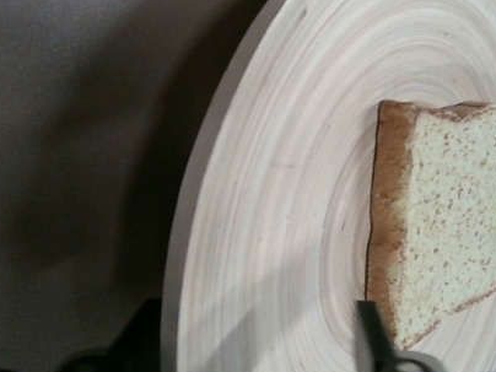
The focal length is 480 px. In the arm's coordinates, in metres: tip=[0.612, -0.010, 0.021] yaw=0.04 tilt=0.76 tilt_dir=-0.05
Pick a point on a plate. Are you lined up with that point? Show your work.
Plate: pixel (298, 168)
Where the gripper would land if lowered straight down: (259, 339)
Gap right in the picture ≈ 0.022 m
Gap up in the picture ≈ 0.057 m
Picture right, in the arm's axes = (cos(yaw), sin(yaw)) = (cos(0.04), sin(0.04)) = (0.999, 0.040)
Picture up, in the arm's axes = (-sin(yaw), cos(yaw)) = (-0.040, 0.999)
Move = gap right × picture right + gap up × picture up = 0.022 × (0.999, 0.040) + 0.057 × (-0.040, 0.999) = (0.020, 0.058) m
Target = tip + move = (0.612, -0.010) + (0.020, 0.058) = (0.632, 0.048) m
Length of the move = √(0.020² + 0.058²) = 0.061 m
Lined up (within 0.02 m)? 0.061 ≥ 0.02, so no
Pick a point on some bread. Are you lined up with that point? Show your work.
Bread: pixel (464, 210)
Where the gripper would land if lowered straight down: (259, 339)
Gap right in the picture ≈ 0.129 m
Gap up in the picture ≈ 0.022 m
Picture right, in the arm's axes = (cos(yaw), sin(yaw)) = (cos(0.04), sin(0.04)) = (0.999, 0.040)
Picture up, in the arm's axes = (-sin(yaw), cos(yaw)) = (-0.040, 0.999)
Move = gap right × picture right + gap up × picture up = 0.129 × (0.999, 0.040) + 0.022 × (-0.040, 0.999) = (0.128, 0.027) m
Target = tip + move = (0.612, -0.010) + (0.128, 0.027) = (0.740, 0.017) m
Length of the move = √(0.128² + 0.027²) = 0.131 m
Lined up (within 0.02 m)? 0.131 ≥ 0.02, so no
